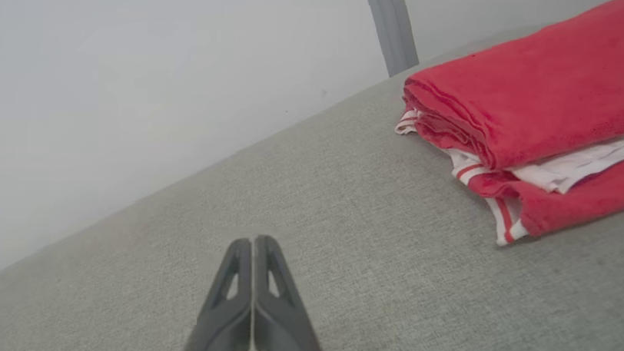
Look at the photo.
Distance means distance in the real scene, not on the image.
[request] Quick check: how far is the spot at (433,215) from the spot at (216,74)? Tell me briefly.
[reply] ~44.2 centimeters
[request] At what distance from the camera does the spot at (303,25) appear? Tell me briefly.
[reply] 59.4 centimeters.
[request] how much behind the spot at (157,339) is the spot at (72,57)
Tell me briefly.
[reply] By about 26.8 centimeters.
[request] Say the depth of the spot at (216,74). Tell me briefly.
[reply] The camera is 58.5 centimeters from the spot at (216,74).
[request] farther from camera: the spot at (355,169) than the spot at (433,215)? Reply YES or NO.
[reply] YES
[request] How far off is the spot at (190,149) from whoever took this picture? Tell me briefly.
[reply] Roughly 62.8 centimeters.
